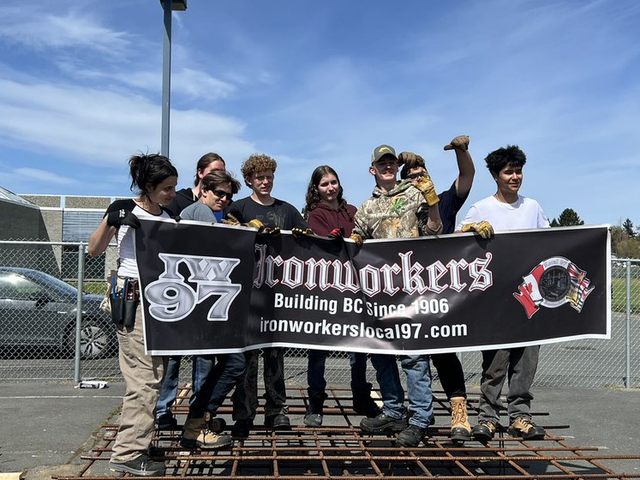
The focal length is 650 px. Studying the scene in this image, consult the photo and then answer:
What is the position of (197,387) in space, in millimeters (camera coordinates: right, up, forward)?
(-962, -1165, 5178)

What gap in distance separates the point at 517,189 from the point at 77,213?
44552mm

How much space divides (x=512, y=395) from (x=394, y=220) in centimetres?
166

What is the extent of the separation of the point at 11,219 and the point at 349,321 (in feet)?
116

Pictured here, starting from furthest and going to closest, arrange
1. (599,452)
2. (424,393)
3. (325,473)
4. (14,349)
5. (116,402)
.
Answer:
(14,349) > (116,402) > (599,452) > (424,393) > (325,473)

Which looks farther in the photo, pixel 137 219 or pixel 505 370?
pixel 505 370

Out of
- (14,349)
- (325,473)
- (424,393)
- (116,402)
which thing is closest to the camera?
(325,473)

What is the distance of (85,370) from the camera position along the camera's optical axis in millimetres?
10702

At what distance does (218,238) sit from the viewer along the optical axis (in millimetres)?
4491

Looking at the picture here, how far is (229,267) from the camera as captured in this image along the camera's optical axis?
4.53m

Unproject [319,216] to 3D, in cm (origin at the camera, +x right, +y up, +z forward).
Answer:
(0, 19, 520)

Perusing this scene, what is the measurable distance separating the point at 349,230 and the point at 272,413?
156 cm

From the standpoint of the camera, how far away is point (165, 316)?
4.16 m

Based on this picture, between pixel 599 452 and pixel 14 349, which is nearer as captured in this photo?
pixel 599 452

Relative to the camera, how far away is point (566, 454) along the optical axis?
5.79 m

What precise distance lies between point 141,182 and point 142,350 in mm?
1054

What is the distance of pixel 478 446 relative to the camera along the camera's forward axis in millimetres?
6148

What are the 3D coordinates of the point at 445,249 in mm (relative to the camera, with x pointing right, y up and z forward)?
(950, -75, 4867)

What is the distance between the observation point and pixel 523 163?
512cm

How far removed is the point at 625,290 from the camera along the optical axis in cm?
1017

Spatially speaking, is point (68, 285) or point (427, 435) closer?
point (427, 435)

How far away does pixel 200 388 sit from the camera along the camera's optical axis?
15.5 ft

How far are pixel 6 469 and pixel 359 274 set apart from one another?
3.48m
